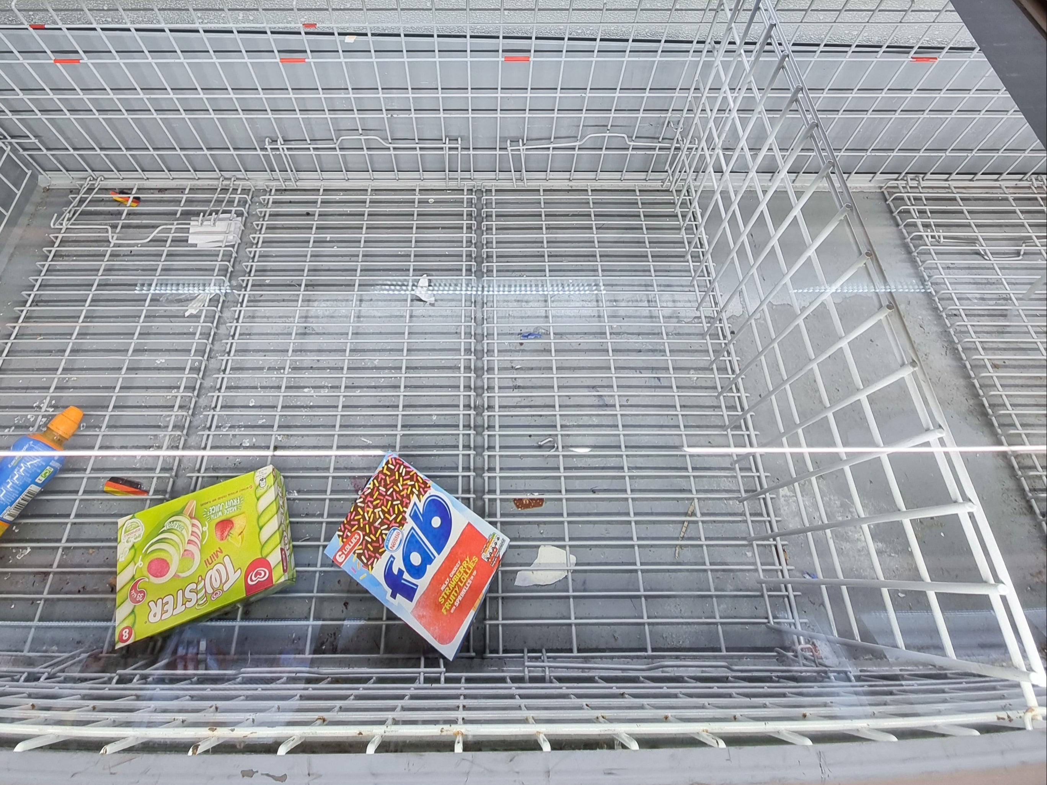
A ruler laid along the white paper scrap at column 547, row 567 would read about seven centimetres.
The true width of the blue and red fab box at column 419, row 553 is twelve centimetres.
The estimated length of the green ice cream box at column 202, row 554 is eighteen centimetres.
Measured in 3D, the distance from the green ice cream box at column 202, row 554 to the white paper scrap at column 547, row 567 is thirty-two centimetres.
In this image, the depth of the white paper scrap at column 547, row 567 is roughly sixty-one centimetres.
